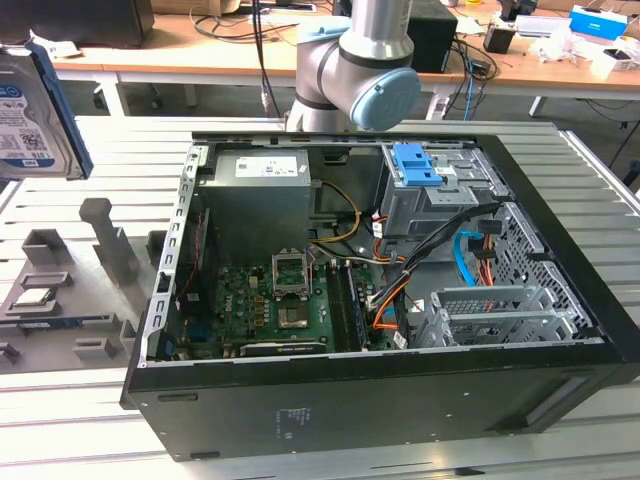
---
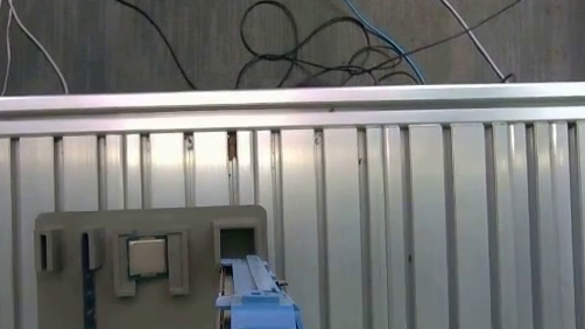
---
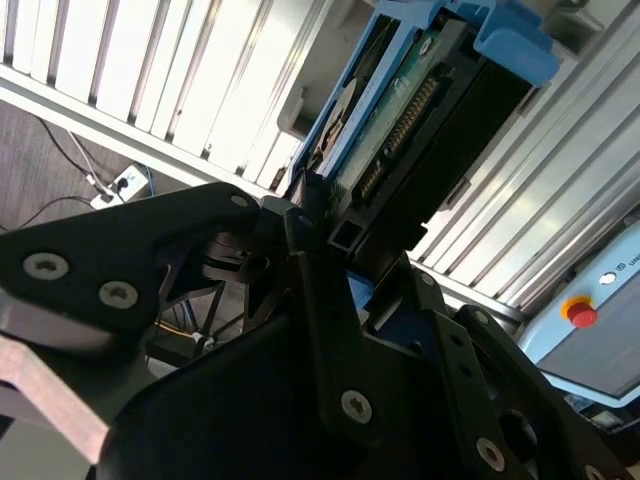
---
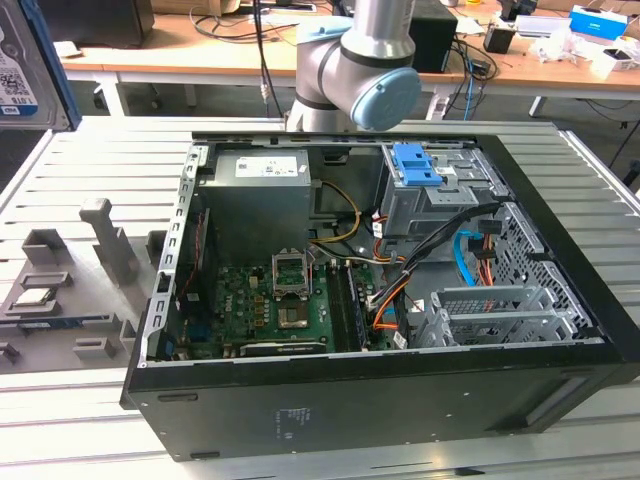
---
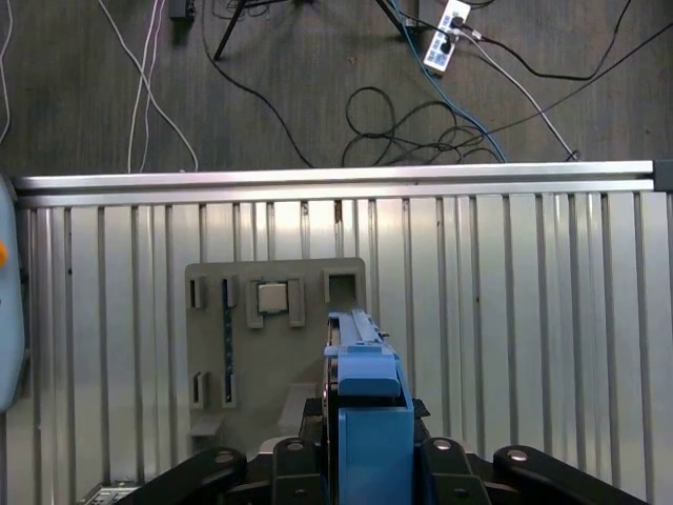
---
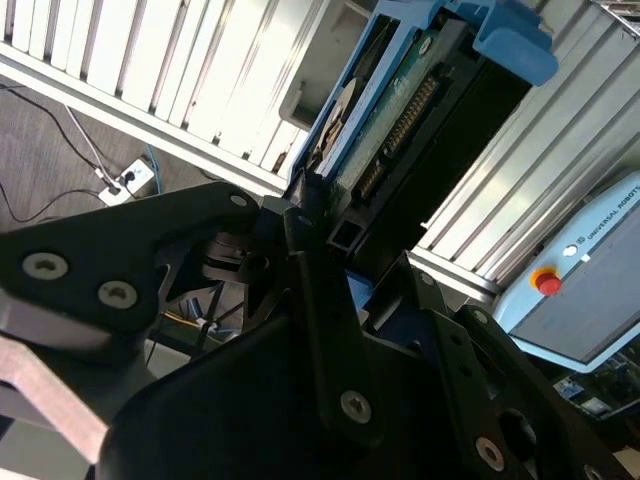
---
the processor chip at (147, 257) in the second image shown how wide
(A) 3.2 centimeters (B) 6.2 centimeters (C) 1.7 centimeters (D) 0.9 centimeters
A
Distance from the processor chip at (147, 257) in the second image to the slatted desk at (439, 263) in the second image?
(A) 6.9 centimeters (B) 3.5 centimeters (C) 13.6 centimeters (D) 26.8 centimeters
D
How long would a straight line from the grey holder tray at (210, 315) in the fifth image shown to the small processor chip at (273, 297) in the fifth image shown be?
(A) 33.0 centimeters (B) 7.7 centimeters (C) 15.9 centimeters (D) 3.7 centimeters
B
